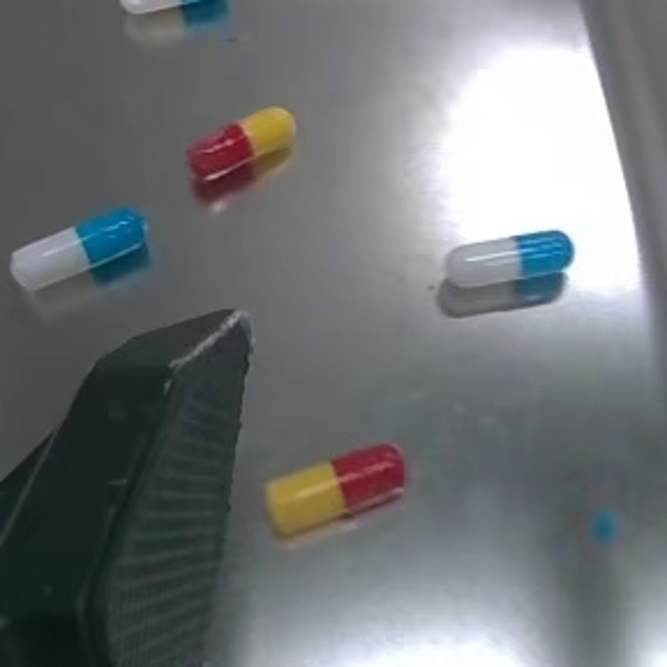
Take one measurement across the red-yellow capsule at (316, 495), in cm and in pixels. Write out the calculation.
Physical size ≈ 1.9 cm
Edges: (270, 512), (403, 464)
Size in pixels = sqrt((403 - 270)^2 + (512 - 464)^2) = 141 px
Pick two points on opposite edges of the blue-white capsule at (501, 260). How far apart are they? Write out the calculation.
Physical size ≈ 2.1 cm
Edges: (447, 270), (572, 248)
Size in pixels = sqrt((572 - 447)^2 + (270 - 248)^2) = 127 px
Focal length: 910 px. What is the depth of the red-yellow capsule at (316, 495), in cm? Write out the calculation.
Distance from the camera = focal length * physical size / size in pixels = 910 * 1.9 / 141 = 12.3 cm
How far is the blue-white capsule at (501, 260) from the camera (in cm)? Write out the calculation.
Distance from the camera = focal length * physical size / size in pixels = 910 * 2.1 / 127 = 15.0 cm
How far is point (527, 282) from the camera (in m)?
0.15
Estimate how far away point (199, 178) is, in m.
0.16
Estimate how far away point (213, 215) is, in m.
0.15
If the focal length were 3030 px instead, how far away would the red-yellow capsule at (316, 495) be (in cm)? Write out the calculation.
Distance from the camera = focal length * physical size / size in pixels = 3030 * 1.9 / 141 = 40.8 cm
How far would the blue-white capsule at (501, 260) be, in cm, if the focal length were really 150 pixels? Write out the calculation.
Distance from the camera = focal length * physical size / size in pixels = 150 * 2.1 / 127 = 2.5 cm
